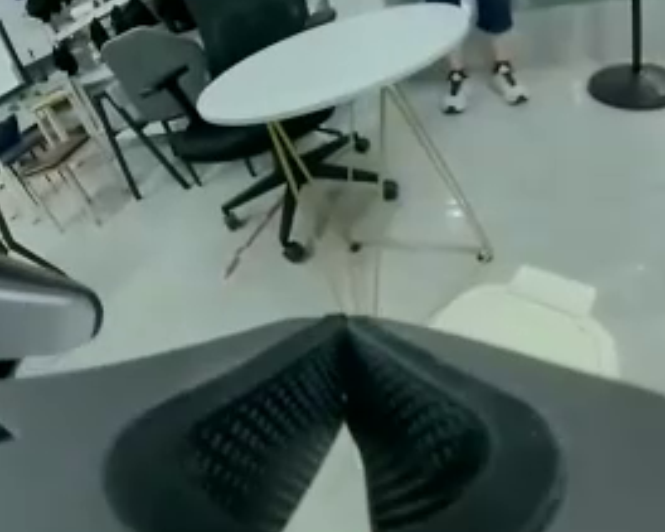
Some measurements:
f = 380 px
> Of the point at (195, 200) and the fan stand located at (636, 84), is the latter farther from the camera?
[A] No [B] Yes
A
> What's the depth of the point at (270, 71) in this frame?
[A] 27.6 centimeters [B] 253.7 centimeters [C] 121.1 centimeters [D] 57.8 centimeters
D
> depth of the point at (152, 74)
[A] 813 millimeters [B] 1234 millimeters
B
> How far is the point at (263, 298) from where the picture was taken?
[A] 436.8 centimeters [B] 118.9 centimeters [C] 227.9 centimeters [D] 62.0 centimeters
B
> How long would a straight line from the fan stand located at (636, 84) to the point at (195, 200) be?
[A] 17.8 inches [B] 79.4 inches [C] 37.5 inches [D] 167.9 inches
B
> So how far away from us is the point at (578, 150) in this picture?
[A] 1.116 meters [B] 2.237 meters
A
